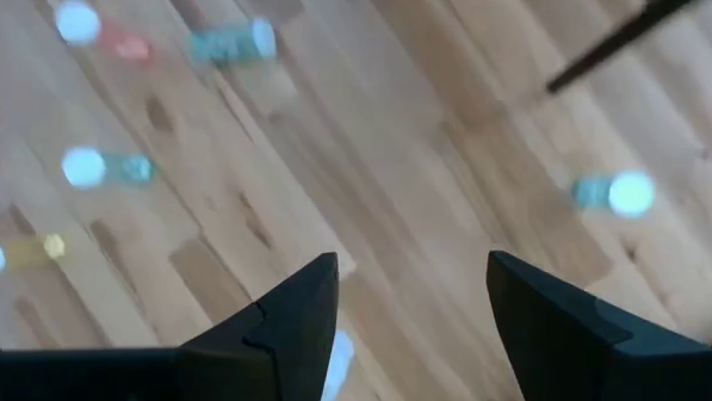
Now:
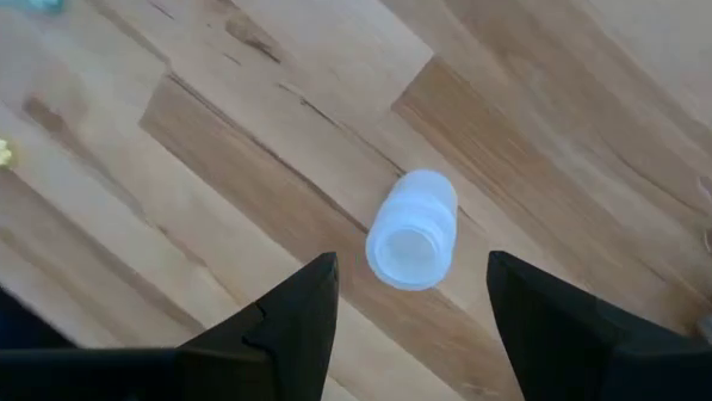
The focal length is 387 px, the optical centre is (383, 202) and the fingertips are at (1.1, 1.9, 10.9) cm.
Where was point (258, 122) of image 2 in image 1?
[250, 281]
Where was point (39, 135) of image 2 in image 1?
[93, 246]
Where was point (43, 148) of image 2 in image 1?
[91, 253]
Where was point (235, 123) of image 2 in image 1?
[235, 278]
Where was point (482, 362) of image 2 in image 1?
out of view
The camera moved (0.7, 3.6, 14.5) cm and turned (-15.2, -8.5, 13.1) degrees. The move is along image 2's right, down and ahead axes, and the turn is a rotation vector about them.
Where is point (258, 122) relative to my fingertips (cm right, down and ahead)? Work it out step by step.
Match in image 1: (250, 281)
Lens distortion: small
Corrected for the turn = (250, 281) rotated by (15.2, 8.5, -13.1) degrees = (322, 197)
Disparity in y = 197 - 122 = 75 px
Pixels from centre = 197 - 202 = -5 px
Depth = (focal length * move down - pixels from centre * move ahead) / disparity = (387 * 3.6 - (-5) * 14.5) / 75 = (1393.2 - (-72.5)) / 75 = 1465.7 / 75 = 19.5 cm
Right of the camera = (x - centre x) * depth / focal length = (258 - 383) * 19.5 / 387 = -6.3 cm
Down from the camera = (y - centre y) * depth / focal length = (122 - 202) * 19.5 / 387 = -4.0 cm
From the fingertips = (right, down, depth) - fingertips = (-6.3, -4.0, 19.5) - (1.1, 1.9, 10.9) = (-7.4, -5.9, 8.6) cm
Is that point where the fingertips would close? no
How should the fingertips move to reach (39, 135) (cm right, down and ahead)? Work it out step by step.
Match in image 1: (93, 246)
Lens distortion: small
Corrected for the turn = (93, 246) rotated by (15.2, 8.5, -13.1) degrees = (181, 196)
Disparity in x = 181 - 39 = 142 px
Pixels from centre = 181 - 383 = -202 px
Depth = (focal length * move right - pixels from centre * move ahead) / disparity = (387 * 0.7 - (-202) * 14.5) / 142 = (270.9 - (-2929)) / 142 = 3199.9 / 142 = 22.5 cm
Right of the camera ≈ -20.3 cm
Down from the camera ≈ -3.9 cm
From the fingertips = (right, down, depth) - fingertips = (-20.3, -3.9, 22.5) - (1.1, 1.9, 10.9) = (-21.4, -5.8, 11.6) cm
Is that point where the fingertips would close? no
